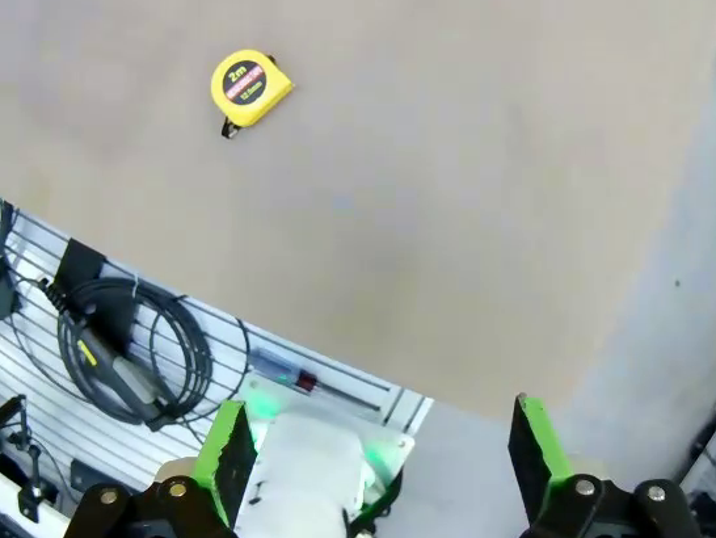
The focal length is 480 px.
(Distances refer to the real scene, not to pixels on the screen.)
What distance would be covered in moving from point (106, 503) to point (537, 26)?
449 mm

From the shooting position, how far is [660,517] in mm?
73

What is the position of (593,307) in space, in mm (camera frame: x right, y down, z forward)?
(228, 38, 423)

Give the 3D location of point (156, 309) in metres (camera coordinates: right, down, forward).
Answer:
(-0.260, 0.052, 0.578)

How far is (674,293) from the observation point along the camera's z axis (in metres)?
1.338

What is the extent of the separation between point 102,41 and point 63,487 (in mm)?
720

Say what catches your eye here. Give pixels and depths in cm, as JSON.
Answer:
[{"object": "tape measure", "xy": [249, 84], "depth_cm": 37.3}]

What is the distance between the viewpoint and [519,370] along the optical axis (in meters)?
0.439

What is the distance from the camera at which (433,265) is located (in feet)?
1.382

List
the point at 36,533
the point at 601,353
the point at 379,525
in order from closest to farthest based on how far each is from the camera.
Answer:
1. the point at 36,533
2. the point at 601,353
3. the point at 379,525

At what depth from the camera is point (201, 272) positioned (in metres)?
0.431

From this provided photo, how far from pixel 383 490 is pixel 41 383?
1.816 ft

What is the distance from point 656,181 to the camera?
39.5cm

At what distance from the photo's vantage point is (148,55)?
1.279 ft

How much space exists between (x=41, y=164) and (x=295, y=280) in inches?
11.84

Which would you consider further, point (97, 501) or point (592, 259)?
point (592, 259)

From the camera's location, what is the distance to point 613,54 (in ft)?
1.222

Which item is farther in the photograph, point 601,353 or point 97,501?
point 601,353
